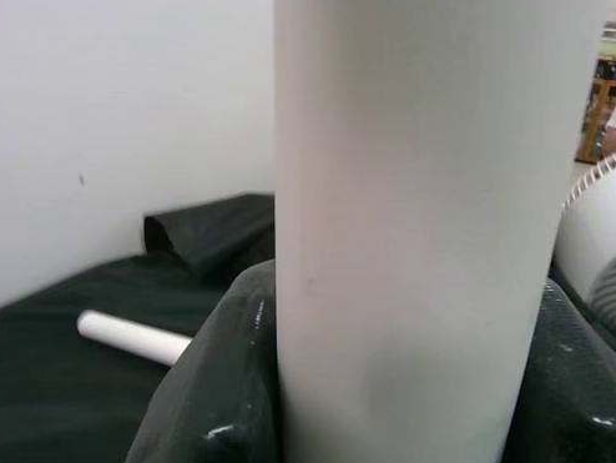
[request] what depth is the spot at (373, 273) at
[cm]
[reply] 5.4
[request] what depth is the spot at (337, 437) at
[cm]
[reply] 6.1
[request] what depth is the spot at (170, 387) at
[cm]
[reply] 6.1
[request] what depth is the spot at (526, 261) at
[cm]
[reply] 5.6
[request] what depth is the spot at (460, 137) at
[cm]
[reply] 5.1
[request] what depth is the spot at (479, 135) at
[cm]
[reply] 5.1
